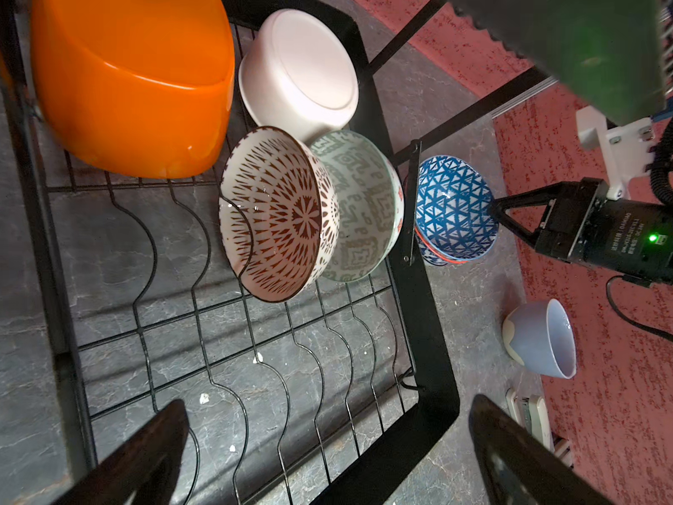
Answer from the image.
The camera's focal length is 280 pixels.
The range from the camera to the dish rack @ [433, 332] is 0.30 metres.
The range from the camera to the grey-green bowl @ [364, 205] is 0.27 metres.
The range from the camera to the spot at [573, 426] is 0.59 metres.
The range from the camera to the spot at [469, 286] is 0.48 metres.
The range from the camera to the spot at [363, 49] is 0.31 metres.
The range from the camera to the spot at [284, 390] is 0.25 metres.
